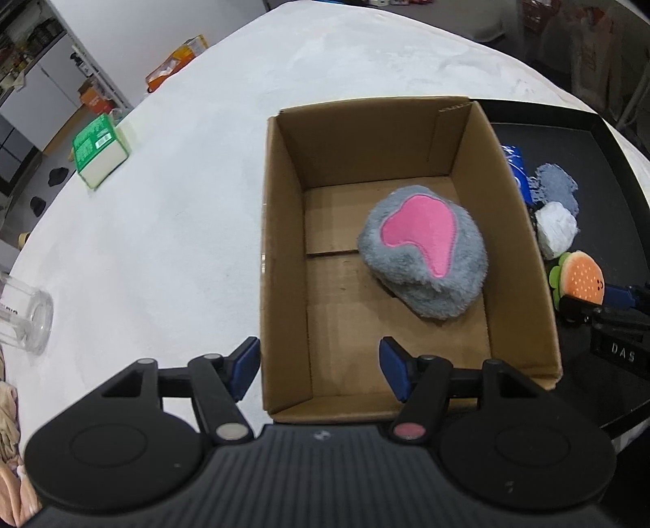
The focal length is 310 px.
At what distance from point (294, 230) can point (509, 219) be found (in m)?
0.139

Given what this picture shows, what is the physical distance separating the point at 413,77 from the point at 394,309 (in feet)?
0.947

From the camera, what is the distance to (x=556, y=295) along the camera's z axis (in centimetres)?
17.8

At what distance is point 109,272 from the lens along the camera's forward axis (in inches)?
12.05

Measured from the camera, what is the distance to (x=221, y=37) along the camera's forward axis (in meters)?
1.073

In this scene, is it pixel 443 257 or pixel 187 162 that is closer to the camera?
pixel 443 257

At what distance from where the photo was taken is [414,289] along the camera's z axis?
16.2 centimetres

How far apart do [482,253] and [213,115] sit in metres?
0.381

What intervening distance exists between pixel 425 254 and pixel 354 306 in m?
0.077

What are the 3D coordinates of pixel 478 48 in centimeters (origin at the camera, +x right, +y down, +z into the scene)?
(22.7, -31.9, 30.2)

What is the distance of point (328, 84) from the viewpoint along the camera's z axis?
0.331 m

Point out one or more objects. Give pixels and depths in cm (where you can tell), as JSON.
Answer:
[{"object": "burger plush", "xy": [583, 276]}, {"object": "clear jar", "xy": [24, 321]}, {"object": "green carton", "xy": [100, 150], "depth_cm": 35.5}, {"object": "open cardboard box", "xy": [284, 244], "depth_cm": 18.2}]

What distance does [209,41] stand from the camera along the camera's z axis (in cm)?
104.8

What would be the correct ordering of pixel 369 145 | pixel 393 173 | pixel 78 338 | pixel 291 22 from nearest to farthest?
pixel 369 145
pixel 393 173
pixel 78 338
pixel 291 22

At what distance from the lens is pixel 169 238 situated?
29.7 cm

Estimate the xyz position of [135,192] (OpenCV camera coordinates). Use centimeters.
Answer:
(-25.3, -10.6, 34.8)

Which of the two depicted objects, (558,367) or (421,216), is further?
(421,216)

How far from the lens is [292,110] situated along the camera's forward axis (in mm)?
177
